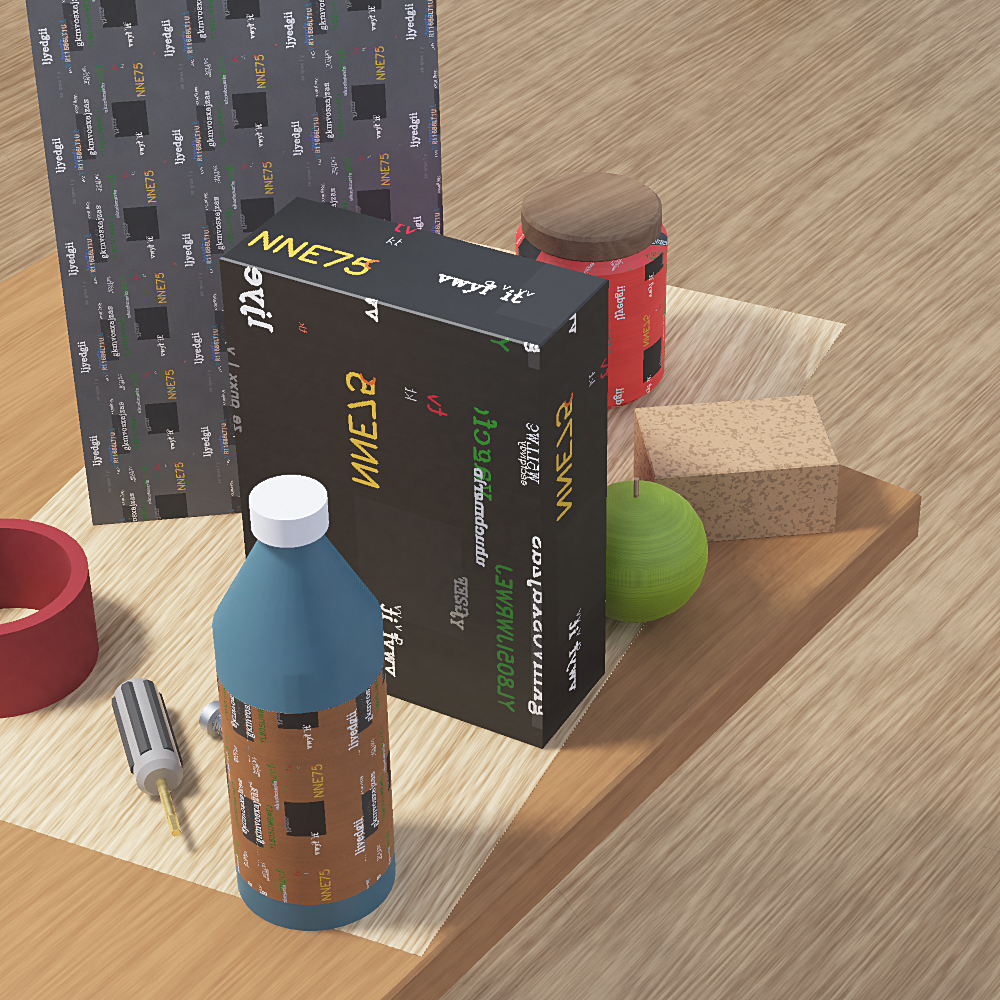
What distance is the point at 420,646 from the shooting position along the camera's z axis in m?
1.206

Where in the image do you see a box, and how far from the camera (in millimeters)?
(743,464), 1310 millimeters

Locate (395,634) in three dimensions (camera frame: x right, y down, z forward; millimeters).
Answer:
(-47, 61, 1211)

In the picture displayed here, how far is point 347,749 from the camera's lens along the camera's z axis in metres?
1.061

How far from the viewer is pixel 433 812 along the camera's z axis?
117.0cm

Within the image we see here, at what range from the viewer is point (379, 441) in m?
1.151

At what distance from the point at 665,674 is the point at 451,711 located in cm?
10.4

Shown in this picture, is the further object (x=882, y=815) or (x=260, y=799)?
(x=882, y=815)

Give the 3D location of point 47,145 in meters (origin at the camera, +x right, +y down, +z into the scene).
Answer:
(-0.208, -0.163, 1.224)

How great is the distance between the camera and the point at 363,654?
104.3 centimetres

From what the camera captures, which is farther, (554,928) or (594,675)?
(554,928)

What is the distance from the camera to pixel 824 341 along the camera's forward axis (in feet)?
4.860

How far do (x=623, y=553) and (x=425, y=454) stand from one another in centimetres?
13.8

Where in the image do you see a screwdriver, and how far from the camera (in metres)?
(149,742), 1.178 metres

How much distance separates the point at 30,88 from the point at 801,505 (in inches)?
85.01

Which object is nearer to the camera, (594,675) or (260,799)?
(260,799)

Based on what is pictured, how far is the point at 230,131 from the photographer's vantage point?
48.48 inches

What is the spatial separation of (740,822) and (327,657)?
1.196m

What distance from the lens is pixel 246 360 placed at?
3.825 feet
